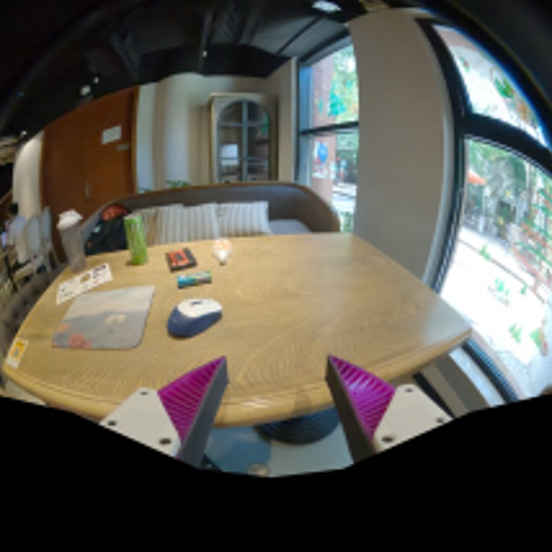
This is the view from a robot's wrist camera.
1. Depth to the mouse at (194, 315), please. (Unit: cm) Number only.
37.0
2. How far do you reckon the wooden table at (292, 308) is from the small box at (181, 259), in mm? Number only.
362
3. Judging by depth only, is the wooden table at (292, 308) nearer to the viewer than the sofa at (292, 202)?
Yes.
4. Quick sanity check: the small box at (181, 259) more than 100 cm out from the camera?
No.
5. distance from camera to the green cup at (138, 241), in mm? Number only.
578
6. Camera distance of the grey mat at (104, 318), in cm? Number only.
37.6
